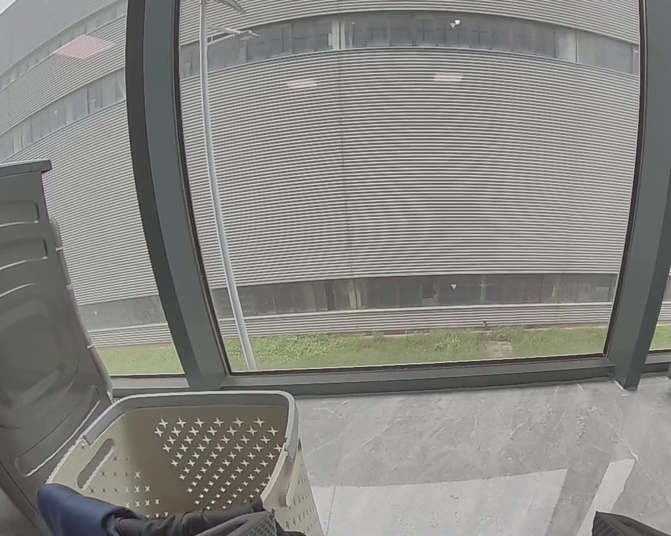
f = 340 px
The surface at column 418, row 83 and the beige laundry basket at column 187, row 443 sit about 1.01 m from each other.
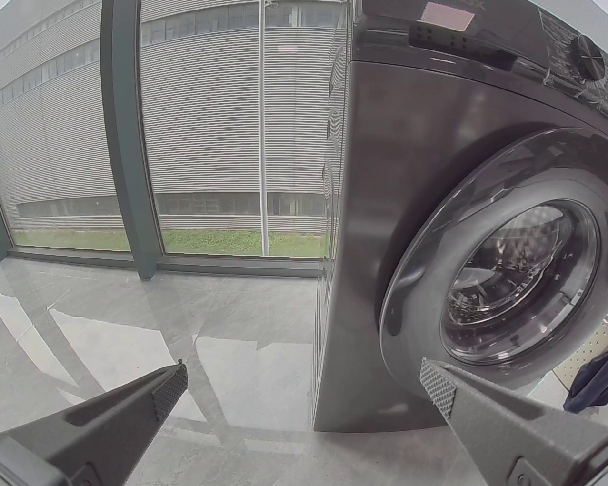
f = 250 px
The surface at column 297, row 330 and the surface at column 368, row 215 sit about 0.66 m from each other.
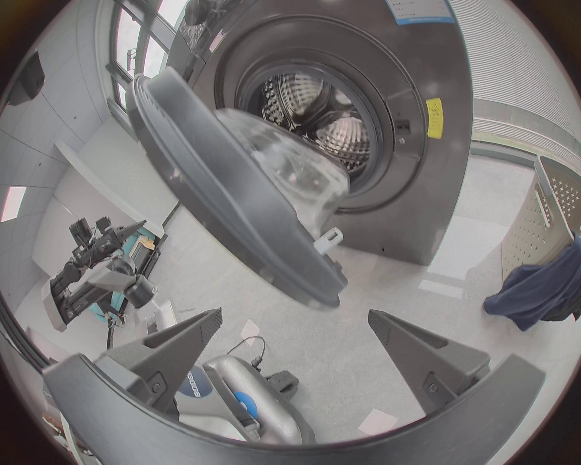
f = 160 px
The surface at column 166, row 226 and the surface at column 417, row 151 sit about 2.82 m from each other.
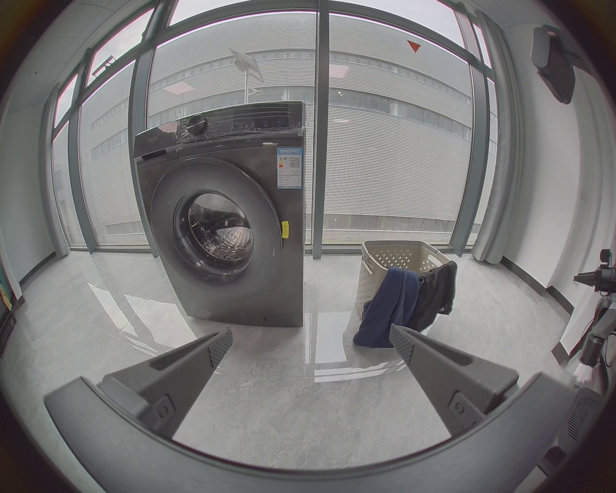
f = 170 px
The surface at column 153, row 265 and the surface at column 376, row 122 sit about 2.06 m from each other.
